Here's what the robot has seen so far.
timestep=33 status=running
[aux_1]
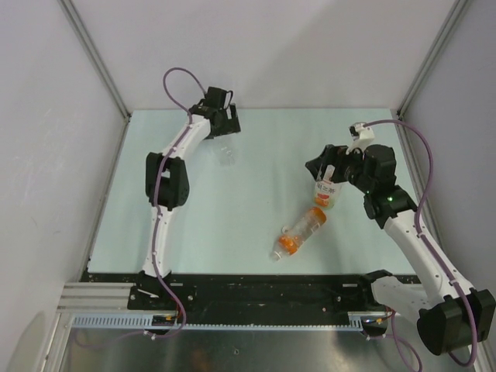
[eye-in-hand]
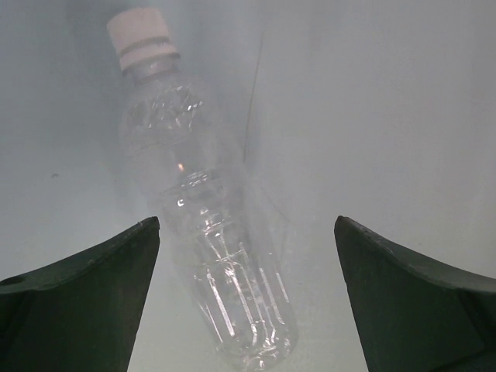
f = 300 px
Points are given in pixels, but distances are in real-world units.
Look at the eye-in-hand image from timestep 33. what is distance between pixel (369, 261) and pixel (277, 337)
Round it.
The distance is about 17 centimetres.
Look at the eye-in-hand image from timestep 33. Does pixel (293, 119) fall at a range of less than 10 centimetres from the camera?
Nope.
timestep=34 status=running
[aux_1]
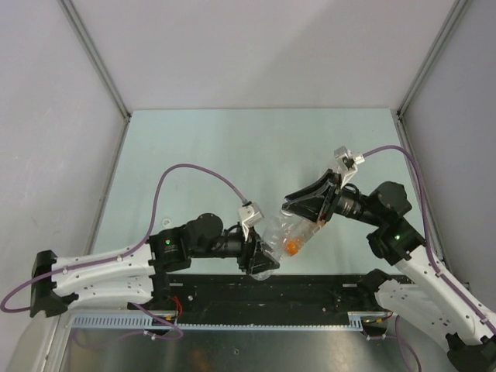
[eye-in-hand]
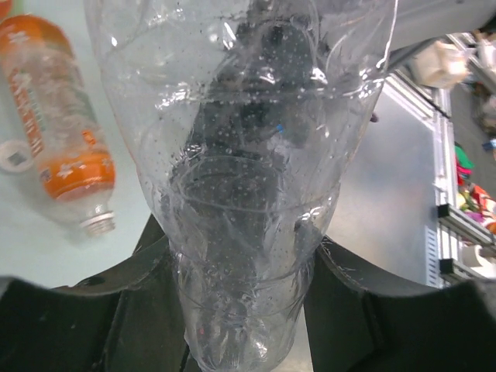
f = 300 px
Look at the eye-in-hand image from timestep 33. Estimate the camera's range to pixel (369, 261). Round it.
I'd estimate 11 centimetres.
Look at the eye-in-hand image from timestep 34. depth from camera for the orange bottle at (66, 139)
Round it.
About 27 centimetres.
